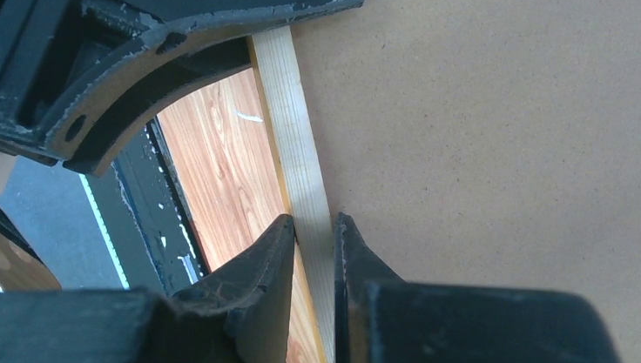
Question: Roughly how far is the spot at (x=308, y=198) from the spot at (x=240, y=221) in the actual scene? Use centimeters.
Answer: 27.2 cm.

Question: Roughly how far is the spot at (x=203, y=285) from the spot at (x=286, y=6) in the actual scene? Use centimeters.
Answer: 9.0 cm.

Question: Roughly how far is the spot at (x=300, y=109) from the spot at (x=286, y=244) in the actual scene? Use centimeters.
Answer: 5.0 cm.

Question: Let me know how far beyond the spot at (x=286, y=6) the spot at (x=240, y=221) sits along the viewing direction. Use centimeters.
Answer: 28.2 cm.

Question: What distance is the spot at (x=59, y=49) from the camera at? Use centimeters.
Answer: 8.7 cm.

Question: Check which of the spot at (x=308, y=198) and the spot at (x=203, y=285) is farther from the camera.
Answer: The spot at (x=308, y=198).

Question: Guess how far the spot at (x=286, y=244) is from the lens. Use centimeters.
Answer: 12.7 cm.

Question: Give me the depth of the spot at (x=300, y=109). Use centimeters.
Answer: 14.0 cm.

